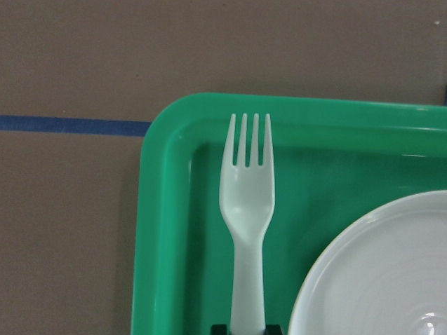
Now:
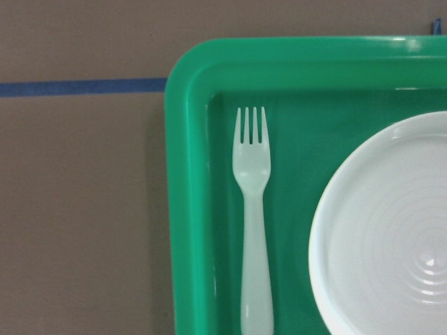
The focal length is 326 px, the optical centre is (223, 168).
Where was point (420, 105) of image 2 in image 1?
[429, 173]
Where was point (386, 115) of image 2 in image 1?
[389, 182]
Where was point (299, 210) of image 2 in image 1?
[286, 279]
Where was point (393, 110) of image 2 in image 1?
[398, 176]
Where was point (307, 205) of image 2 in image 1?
[295, 274]
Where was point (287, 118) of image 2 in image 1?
[279, 176]
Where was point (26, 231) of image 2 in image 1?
out of view
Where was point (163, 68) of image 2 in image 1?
[148, 111]
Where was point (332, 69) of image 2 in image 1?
[331, 133]
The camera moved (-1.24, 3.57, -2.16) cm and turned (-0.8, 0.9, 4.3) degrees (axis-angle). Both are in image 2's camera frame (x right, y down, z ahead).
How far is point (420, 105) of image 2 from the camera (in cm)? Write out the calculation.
Same point in image 1: (429, 173)
Lens distortion: small
With the camera's turn undone = (429, 173) rotated by (0.8, -0.9, -4.3) degrees = (422, 153)
Disparity in y = 153 - 105 = 48 px
Pixels from centre = 153 - 168 = -15 px
Depth = (focal length · move down - pixels from centre · move ahead) / disparity = (326 · 3.57 - (-15) · (-2.16)) / 48 = (1163.82 - 32.4) / 48 = 1131.42 / 48 = 23.6 cm
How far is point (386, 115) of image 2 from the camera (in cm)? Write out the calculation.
Same point in image 1: (389, 182)
Lens distortion: small
With the camera's turn undone = (389, 182) rotated by (0.8, -0.9, -4.3) degrees = (383, 165)
Disparity in y = 165 - 115 = 50 px
Pixels from centre = 165 - 168 = -3 px
Depth = (focal length · move down - pixels from centre · move ahead) / disparity = (326 · 3.57 - (-3) · (-2.16)) / 50 = (1163.82 - 6.48) / 50 = 1157.34 / 50 = 23.1 cm
